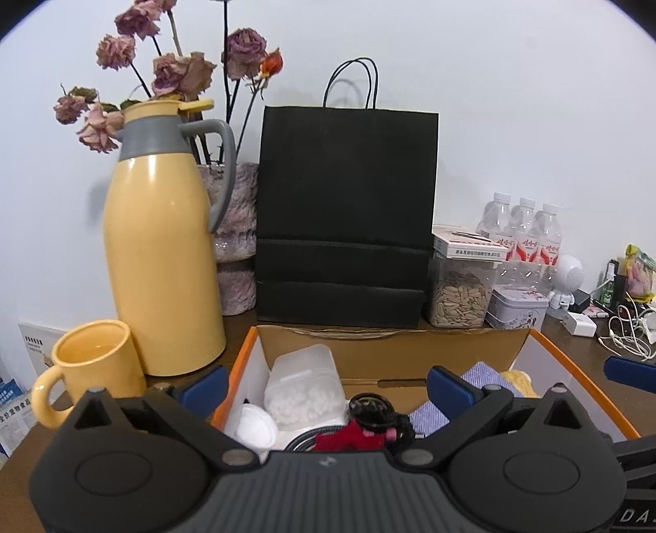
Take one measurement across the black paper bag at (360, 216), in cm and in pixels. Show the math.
True span ≈ 24.9 cm
Edges: (256, 211), (432, 221)
Span in pixels = √((432 − 256)² + (221 − 211)²) = 176 px
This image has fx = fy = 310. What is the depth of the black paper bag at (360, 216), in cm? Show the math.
Depth = focal length × true span ÷ span in pixels = 310 × 24.9 ÷ 176 = 43.9 cm
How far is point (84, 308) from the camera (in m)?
0.600
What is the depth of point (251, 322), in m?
0.457
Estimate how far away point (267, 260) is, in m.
0.438
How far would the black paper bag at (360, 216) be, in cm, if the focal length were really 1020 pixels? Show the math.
Depth = focal length × true span ÷ span in pixels = 1020 × 24.9 ÷ 176 = 144.3 cm
